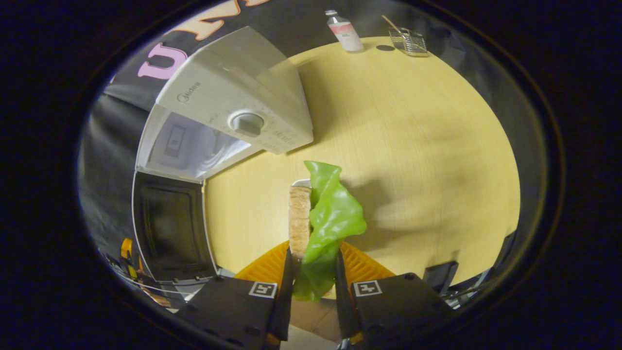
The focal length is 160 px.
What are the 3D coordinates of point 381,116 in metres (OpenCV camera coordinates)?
(0.122, -0.123, 0.229)

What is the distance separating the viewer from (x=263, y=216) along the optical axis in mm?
306

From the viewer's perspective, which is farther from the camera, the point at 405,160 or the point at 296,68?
the point at 296,68

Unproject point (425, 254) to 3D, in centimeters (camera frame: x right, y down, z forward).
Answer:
(17.5, 13.0, 16.1)

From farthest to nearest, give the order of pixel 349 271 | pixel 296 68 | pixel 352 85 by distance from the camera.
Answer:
pixel 296 68 > pixel 352 85 > pixel 349 271

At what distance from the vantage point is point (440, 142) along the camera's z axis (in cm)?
17.6

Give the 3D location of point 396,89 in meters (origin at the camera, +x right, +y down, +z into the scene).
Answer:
(0.164, -0.195, 0.217)

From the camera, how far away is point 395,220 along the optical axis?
7.77 inches

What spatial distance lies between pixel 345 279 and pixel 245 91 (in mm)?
193

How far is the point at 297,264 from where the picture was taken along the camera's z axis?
4.21 inches

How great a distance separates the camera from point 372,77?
24.1 centimetres

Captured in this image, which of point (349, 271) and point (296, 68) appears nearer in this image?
point (349, 271)

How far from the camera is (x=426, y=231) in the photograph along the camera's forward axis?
170mm

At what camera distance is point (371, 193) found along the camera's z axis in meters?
0.22

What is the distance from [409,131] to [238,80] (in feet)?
0.81

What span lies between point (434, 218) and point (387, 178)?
104mm

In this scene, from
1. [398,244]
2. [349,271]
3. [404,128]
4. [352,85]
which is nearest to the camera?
[349,271]

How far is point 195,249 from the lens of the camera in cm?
34.5

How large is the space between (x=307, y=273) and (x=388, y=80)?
369 mm

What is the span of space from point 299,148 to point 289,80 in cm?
15.4

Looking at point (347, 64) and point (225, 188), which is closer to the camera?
point (347, 64)

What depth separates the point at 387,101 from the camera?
22.5 centimetres

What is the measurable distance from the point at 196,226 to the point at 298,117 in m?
0.47
